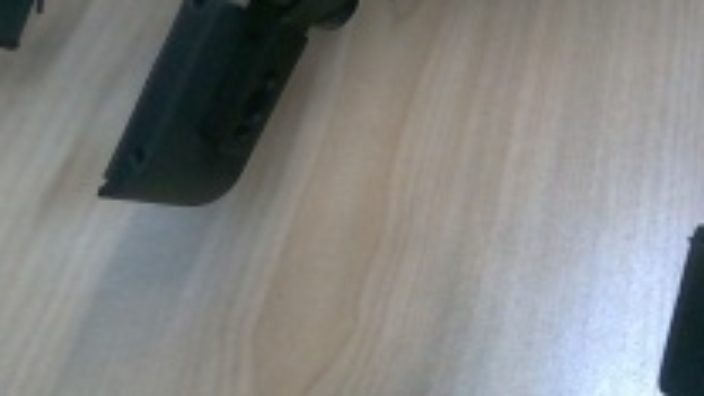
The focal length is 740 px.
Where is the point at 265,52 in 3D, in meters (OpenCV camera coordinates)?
(-0.015, -0.024, 0.123)

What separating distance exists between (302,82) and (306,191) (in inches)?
1.44

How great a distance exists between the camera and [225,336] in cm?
17.4

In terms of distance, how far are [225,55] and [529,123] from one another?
0.112 metres

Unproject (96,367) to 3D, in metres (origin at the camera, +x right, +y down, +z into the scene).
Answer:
(-0.061, 0.041, 0.168)

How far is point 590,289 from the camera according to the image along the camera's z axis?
183 mm

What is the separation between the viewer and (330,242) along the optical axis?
0.188 m

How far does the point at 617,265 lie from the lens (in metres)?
0.187

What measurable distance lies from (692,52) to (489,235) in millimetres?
85

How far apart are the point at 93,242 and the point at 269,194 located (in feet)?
0.158

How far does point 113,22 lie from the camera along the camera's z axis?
8.88 inches

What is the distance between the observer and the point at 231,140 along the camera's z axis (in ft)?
0.419

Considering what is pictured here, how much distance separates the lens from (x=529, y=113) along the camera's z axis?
0.210 meters

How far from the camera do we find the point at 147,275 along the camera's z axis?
0.595ft

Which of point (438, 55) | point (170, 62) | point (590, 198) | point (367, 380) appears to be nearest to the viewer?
point (170, 62)

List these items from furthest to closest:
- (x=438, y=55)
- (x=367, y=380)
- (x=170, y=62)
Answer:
1. (x=438, y=55)
2. (x=367, y=380)
3. (x=170, y=62)

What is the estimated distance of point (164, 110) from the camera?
0.386ft

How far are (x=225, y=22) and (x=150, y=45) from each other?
11.4 centimetres

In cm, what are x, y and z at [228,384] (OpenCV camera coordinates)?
(-2.9, 4.3, 16.8)

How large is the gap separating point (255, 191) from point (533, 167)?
0.240ft

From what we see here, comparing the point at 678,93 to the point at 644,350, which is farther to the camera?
the point at 678,93

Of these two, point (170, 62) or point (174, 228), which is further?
point (174, 228)

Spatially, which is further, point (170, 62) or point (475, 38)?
point (475, 38)
